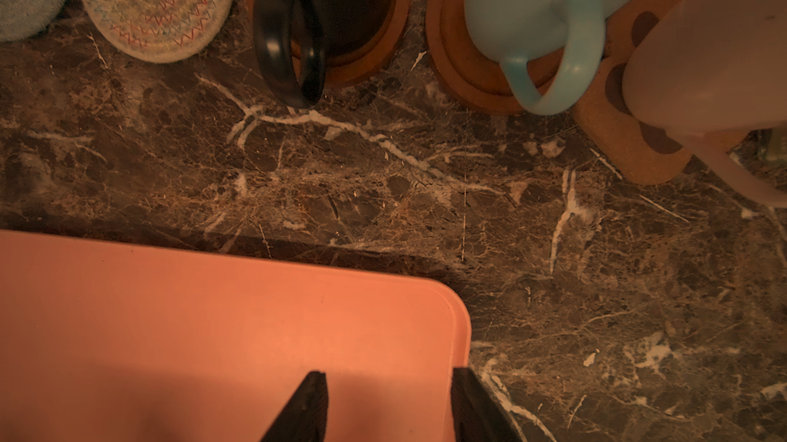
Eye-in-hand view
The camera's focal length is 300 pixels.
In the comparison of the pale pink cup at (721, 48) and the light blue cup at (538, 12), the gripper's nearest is the light blue cup.
